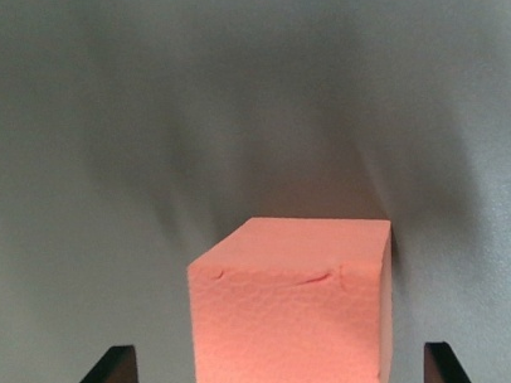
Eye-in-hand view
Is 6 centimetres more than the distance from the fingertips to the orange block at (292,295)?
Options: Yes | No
Yes

